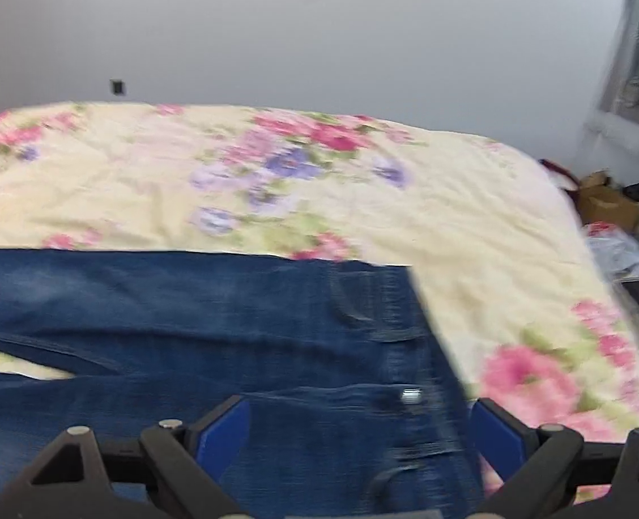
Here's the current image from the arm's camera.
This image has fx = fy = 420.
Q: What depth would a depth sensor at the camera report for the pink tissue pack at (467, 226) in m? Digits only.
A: no pink tissue pack in view
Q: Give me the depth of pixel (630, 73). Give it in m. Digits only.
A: 1.560
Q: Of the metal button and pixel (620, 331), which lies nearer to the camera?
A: metal button
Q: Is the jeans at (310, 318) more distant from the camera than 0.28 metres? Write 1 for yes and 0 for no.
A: 1
